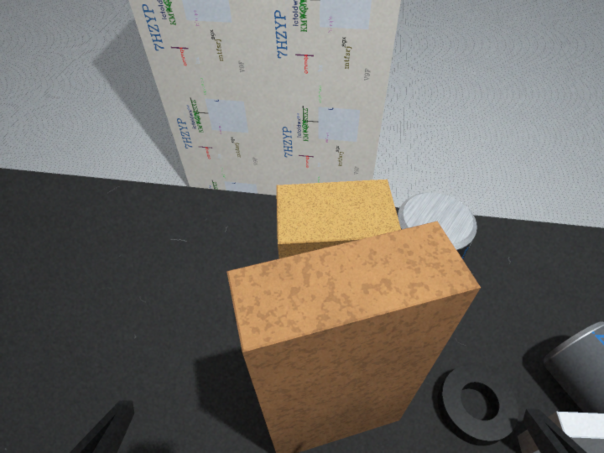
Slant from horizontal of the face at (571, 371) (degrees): 69
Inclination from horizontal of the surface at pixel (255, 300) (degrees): 0
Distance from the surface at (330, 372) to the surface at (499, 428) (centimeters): 21.1
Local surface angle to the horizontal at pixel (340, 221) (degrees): 0
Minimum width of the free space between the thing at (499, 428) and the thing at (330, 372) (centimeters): 3.7
